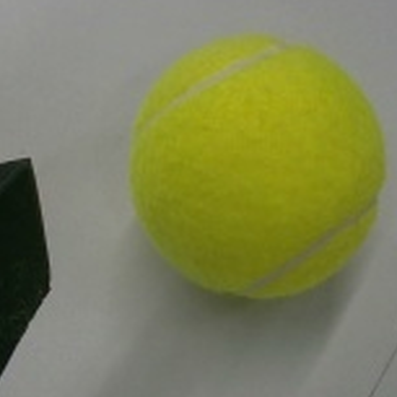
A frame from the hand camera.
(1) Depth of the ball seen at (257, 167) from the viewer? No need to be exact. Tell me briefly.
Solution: It's about 12 centimetres away.
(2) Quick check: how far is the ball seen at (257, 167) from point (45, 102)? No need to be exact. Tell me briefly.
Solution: They're about 10 centimetres apart.
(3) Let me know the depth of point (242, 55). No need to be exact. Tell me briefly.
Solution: I'd say 13 centimetres.
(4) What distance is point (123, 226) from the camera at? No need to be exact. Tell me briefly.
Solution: Approximately 17 centimetres.
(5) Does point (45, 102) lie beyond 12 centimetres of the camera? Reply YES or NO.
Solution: YES
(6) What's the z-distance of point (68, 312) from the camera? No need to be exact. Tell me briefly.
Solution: I'd estimate 16 centimetres.
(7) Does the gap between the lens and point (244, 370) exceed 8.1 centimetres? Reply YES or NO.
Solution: YES
